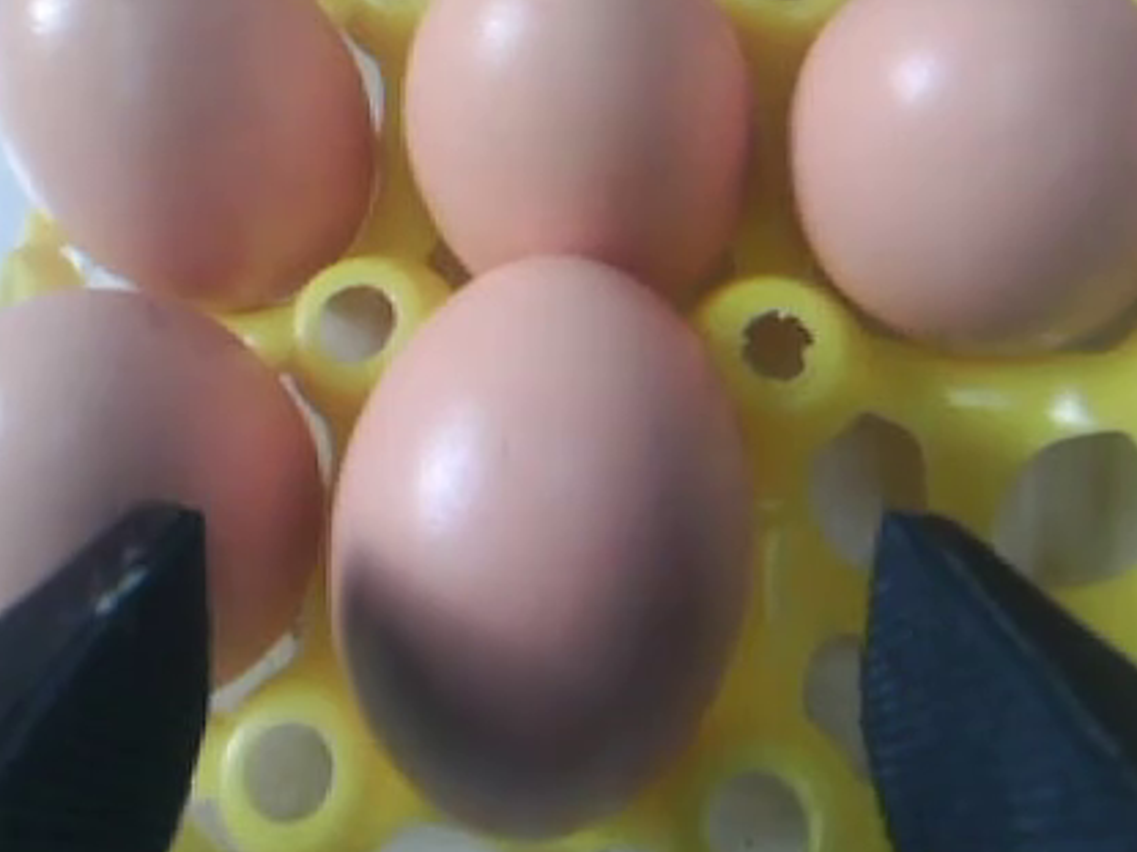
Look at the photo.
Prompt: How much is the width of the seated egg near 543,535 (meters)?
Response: 0.039 meters.

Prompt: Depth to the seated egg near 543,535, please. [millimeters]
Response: 113 millimeters.

